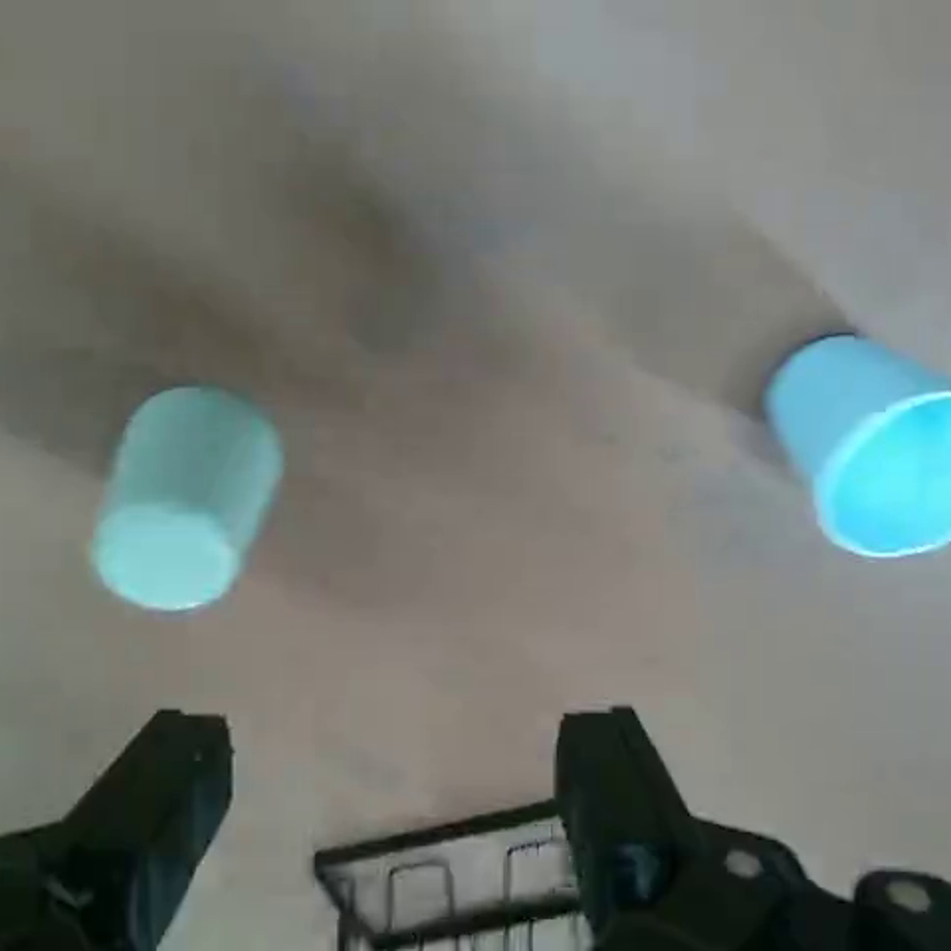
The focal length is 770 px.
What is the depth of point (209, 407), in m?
0.350
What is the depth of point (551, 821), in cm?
52.4
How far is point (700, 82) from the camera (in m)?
0.297
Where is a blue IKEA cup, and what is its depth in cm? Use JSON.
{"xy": [906, 454], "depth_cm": 33.6}
